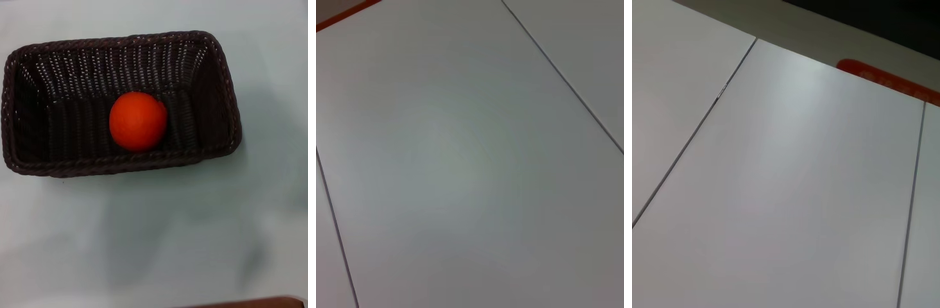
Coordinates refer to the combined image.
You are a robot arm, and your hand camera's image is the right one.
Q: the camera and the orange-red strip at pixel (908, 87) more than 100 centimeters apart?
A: Yes.
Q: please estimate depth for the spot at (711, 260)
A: 51.4 centimeters.
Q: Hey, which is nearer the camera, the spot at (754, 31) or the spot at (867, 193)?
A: The spot at (867, 193).
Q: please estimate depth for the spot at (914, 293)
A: 56.0 centimeters.
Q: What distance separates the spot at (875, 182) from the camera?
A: 64.9 centimeters.
